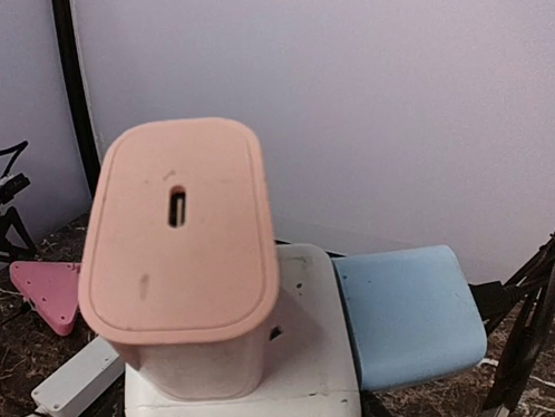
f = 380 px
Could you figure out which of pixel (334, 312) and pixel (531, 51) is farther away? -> I'd go with pixel (531, 51).
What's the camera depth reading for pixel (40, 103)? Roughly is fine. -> The camera is 69 cm from pixel (40, 103).
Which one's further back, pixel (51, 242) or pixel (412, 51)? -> Pixel (51, 242), by depth.
